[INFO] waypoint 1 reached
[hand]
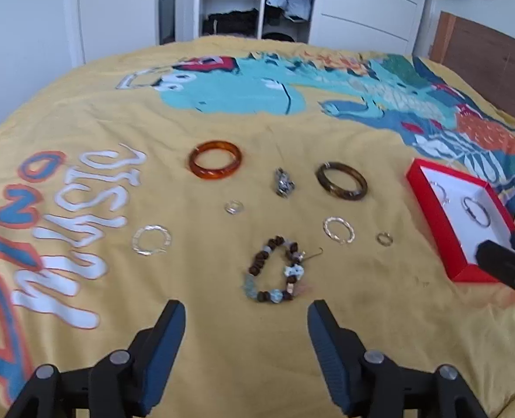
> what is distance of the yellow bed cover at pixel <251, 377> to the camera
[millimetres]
approximately 169mm
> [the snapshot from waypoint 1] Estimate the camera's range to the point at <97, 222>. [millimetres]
approximately 257mm
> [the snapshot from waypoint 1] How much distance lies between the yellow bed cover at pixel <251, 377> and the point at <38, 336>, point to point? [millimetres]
approximately 185mm
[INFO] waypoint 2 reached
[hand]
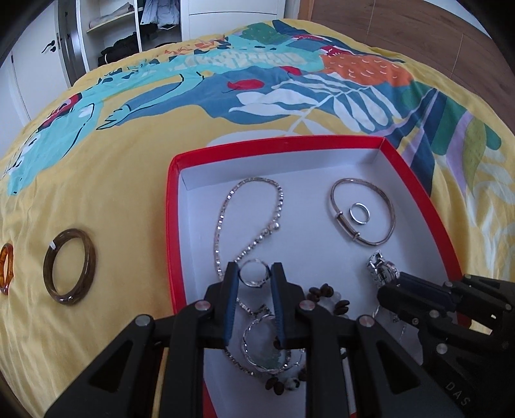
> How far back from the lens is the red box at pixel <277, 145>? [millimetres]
approximately 150mm
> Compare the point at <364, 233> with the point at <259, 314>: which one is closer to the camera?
the point at <259, 314>
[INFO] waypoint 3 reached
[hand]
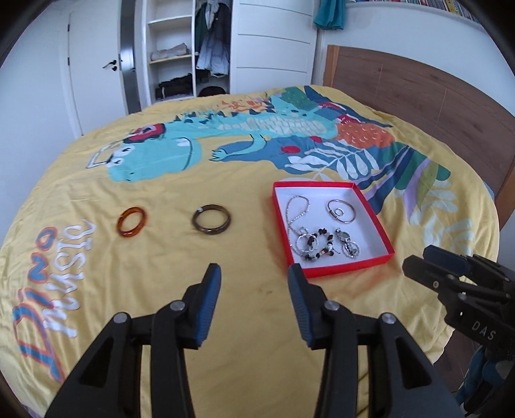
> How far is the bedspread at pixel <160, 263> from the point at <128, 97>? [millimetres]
approximately 1871mm
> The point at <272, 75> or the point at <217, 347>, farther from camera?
the point at <272, 75>
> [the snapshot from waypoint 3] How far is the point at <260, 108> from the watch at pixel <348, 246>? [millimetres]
approximately 814mm
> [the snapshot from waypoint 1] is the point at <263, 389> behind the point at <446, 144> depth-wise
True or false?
false
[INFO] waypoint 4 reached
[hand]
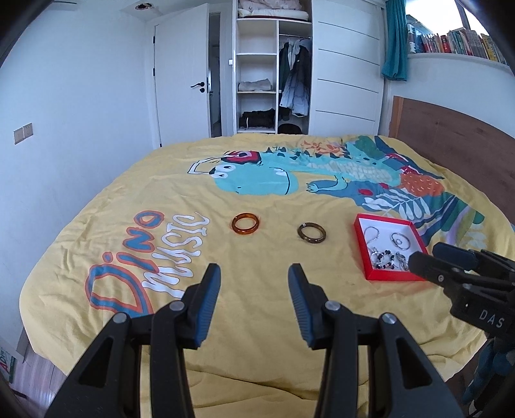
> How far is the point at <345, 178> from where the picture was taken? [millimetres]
approximately 770mm
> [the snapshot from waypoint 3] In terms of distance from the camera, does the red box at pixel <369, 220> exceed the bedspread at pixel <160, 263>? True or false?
true
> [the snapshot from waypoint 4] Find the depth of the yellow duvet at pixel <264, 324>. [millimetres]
approximately 299mm
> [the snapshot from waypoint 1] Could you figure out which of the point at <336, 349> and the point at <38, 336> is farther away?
the point at <38, 336>
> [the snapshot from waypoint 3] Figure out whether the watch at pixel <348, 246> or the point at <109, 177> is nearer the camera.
the watch at pixel <348, 246>
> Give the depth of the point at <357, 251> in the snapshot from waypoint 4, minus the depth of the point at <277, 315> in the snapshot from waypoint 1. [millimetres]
226mm
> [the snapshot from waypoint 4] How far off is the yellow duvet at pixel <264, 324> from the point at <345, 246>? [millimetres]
approximately 284mm
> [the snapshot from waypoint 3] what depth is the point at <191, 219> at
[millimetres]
approximately 378mm
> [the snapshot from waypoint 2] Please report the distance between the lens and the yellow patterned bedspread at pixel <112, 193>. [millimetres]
approximately 154mm
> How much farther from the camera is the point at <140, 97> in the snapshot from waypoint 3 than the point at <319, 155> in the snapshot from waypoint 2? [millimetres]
1352mm
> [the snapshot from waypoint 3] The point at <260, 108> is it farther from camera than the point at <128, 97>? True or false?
false
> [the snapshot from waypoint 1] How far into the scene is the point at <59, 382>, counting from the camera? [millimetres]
approximately 52mm
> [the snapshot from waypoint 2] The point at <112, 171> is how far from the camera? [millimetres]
approximately 167mm
